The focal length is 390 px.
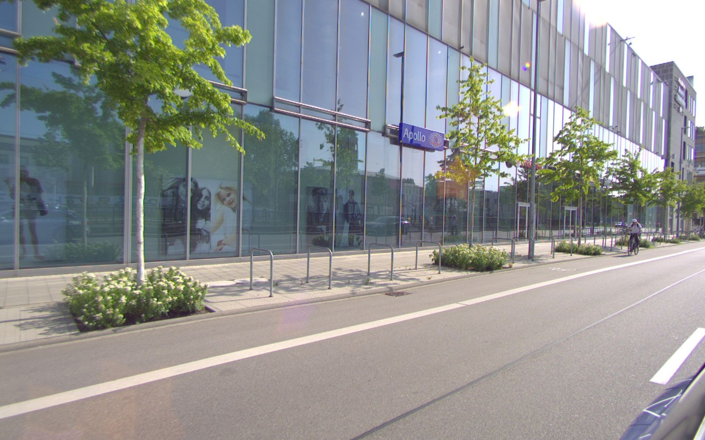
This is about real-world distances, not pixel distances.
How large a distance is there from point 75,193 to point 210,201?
12.1 ft

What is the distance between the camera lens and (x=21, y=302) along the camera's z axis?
6.15 m

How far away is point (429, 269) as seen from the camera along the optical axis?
1146 centimetres

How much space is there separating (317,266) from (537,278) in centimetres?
597

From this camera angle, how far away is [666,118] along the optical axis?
46.4 m

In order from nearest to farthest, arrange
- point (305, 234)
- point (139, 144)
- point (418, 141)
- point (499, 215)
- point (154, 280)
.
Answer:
1. point (139, 144)
2. point (154, 280)
3. point (418, 141)
4. point (499, 215)
5. point (305, 234)

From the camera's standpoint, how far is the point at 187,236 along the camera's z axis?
1132cm

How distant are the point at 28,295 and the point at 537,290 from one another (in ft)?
32.3

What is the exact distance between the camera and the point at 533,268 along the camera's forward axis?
1242 cm

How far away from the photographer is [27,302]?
20.1 ft

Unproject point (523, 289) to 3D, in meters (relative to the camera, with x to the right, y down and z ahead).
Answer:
(3.82, 1.49, 8.71)

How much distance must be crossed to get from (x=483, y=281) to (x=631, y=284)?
3.46 meters

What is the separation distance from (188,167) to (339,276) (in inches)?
220

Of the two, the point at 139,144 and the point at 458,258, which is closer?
the point at 139,144

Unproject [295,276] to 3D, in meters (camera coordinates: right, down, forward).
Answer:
(-1.43, 1.36, 9.58)

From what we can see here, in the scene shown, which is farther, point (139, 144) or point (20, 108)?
point (20, 108)

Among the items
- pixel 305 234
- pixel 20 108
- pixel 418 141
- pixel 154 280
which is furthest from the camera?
pixel 305 234

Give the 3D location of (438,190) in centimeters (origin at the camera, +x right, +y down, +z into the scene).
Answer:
(1121, -368, 5049)

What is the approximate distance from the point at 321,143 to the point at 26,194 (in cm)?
1208

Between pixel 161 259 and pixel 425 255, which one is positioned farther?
pixel 425 255

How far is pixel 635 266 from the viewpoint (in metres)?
13.2

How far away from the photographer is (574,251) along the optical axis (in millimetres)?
17738

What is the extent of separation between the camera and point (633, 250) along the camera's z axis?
70.9 ft
